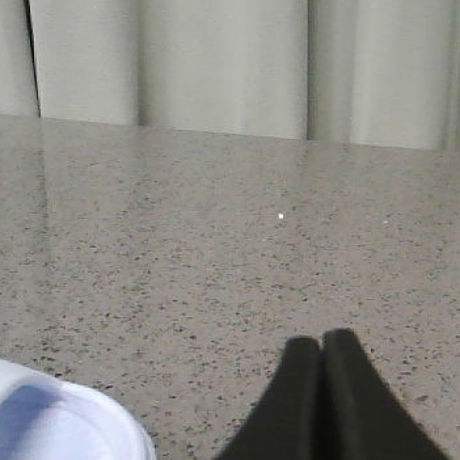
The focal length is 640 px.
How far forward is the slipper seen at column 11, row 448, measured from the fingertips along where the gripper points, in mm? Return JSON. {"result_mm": 66}
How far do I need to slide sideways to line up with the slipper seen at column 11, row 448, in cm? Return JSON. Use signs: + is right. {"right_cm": -10}
